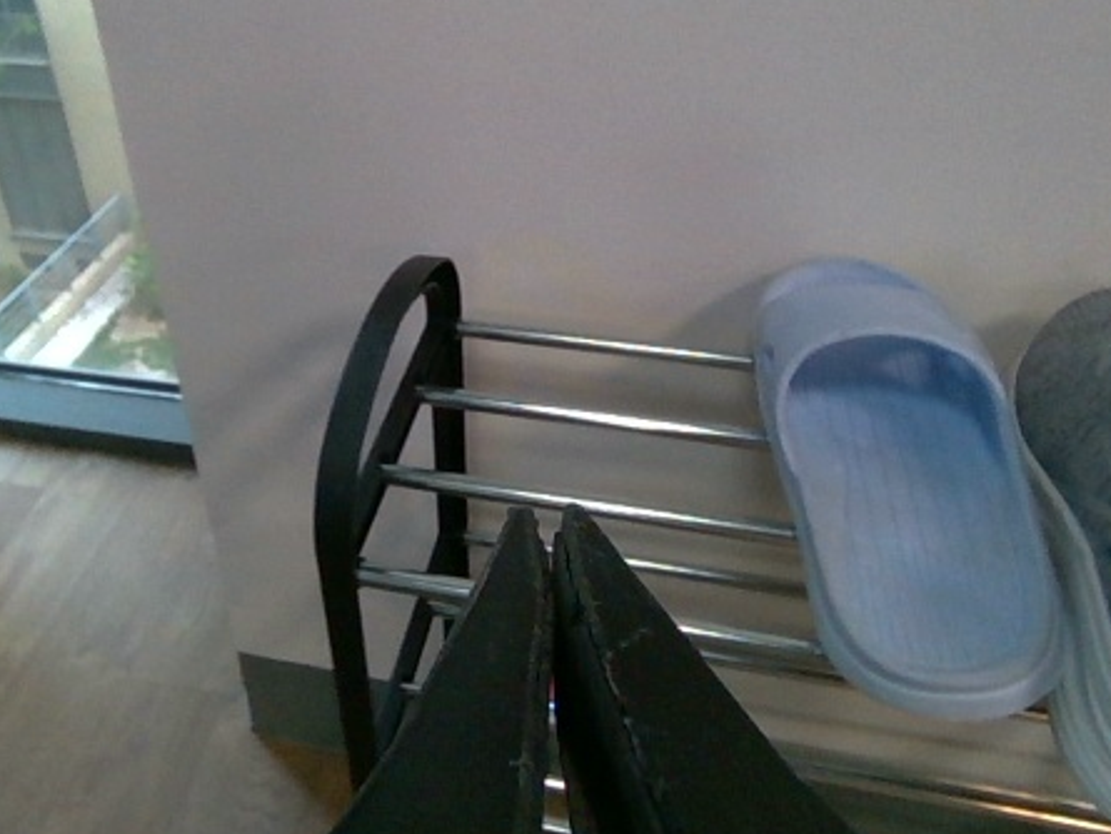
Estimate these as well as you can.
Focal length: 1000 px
the slipper at [887, 415] real width - 3.5 inches
camera depth of the slipper at [887, 415] - 16.8 inches
